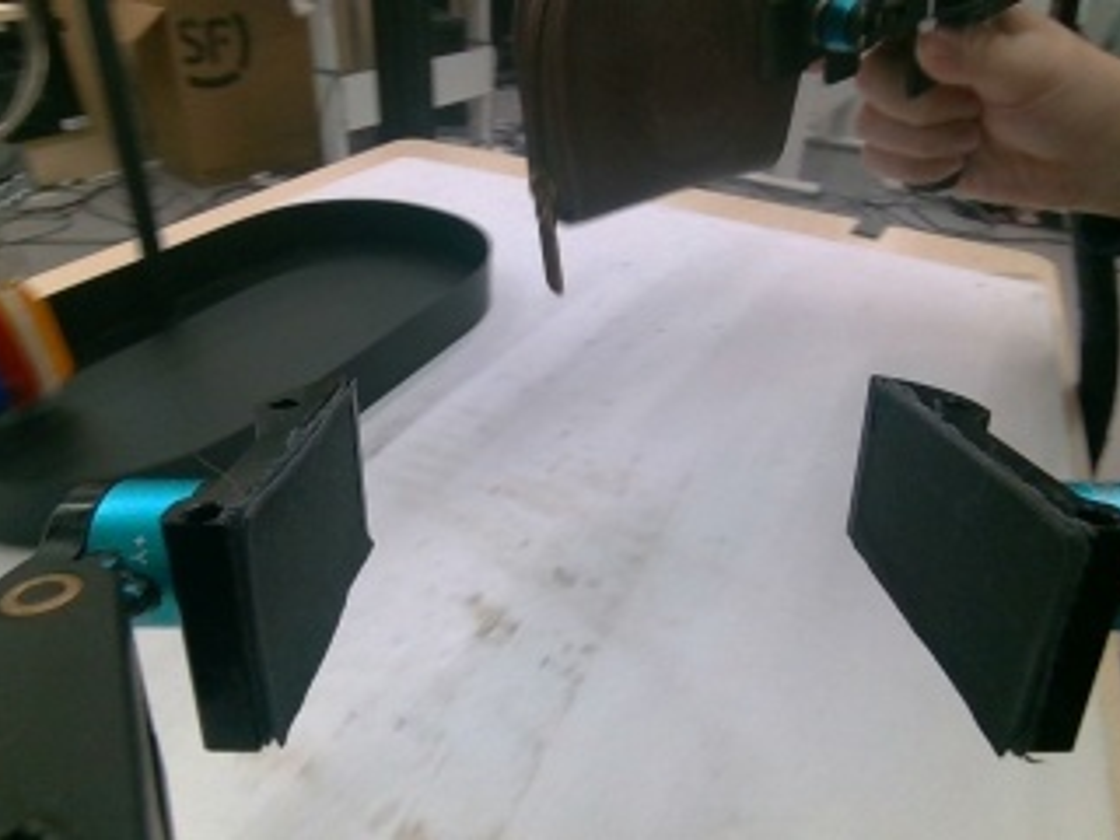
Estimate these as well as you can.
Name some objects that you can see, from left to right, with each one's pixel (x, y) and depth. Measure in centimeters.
cardboard box: [85, 152], 242.5 cm
cardboard box: [225, 89], 233.8 cm

